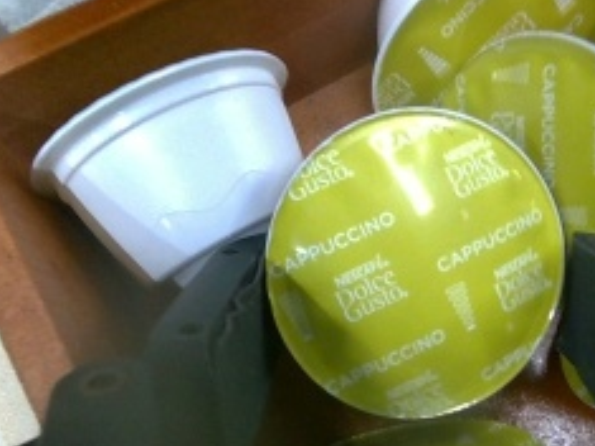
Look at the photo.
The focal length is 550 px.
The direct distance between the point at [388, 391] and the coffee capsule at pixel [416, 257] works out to 2.1 cm.
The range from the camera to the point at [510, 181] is 7.9 cm.
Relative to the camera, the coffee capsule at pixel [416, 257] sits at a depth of 7.9 cm.
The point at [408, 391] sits 8.1 cm from the camera.
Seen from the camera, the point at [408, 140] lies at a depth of 8.1 cm.
